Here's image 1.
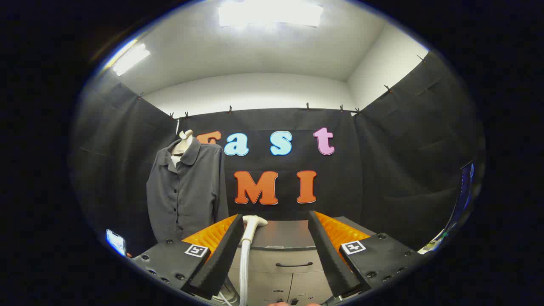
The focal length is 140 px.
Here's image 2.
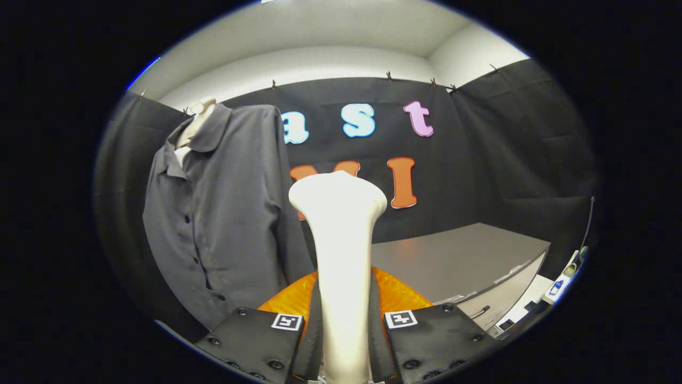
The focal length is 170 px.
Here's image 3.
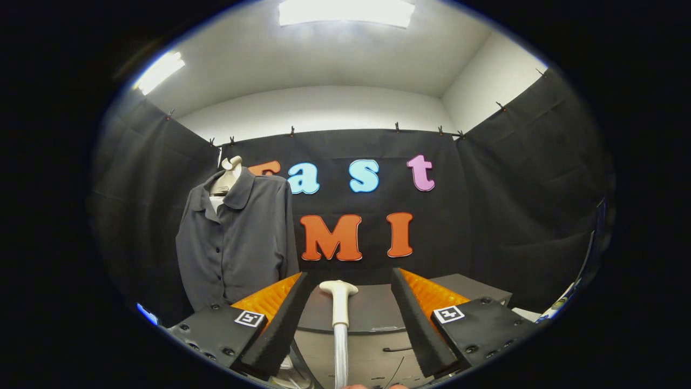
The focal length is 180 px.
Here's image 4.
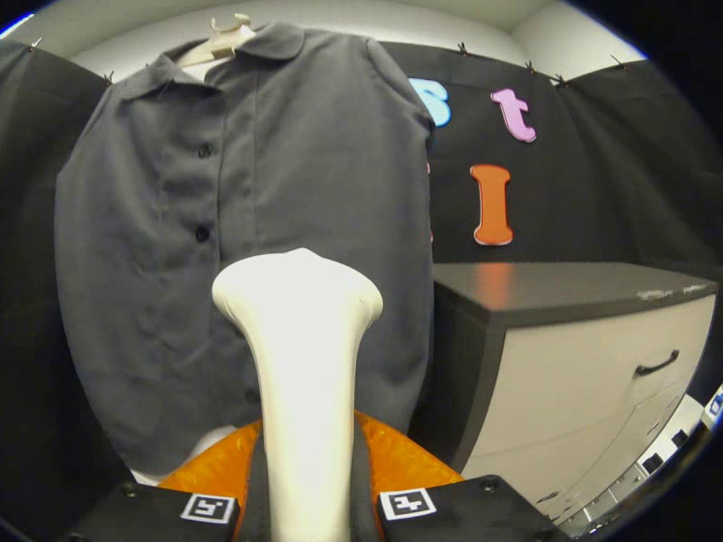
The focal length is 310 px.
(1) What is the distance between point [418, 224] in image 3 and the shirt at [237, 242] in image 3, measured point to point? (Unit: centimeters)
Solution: Roughly 103 centimetres.
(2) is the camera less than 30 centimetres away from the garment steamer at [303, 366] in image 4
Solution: Yep.
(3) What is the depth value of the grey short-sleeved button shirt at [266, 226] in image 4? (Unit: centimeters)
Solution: Roughly 28 centimetres.
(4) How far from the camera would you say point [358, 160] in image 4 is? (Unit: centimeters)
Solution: Roughly 29 centimetres.
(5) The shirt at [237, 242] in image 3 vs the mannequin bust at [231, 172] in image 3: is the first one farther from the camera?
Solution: Nope.
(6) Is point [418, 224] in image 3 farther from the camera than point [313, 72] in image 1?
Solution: Nope.
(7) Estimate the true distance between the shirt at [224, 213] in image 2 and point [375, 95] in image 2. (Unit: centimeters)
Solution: Roughly 113 centimetres.
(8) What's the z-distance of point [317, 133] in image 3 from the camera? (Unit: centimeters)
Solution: Roughly 128 centimetres.
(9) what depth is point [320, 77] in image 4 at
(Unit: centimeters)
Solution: Roughly 29 centimetres.
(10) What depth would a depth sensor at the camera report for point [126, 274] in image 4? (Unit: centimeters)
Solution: Roughly 26 centimetres.
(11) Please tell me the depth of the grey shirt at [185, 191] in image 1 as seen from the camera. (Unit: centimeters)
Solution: Roughly 51 centimetres.
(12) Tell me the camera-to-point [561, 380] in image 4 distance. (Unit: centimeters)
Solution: Roughly 23 centimetres.
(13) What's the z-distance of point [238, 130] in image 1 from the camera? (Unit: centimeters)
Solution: Roughly 133 centimetres.
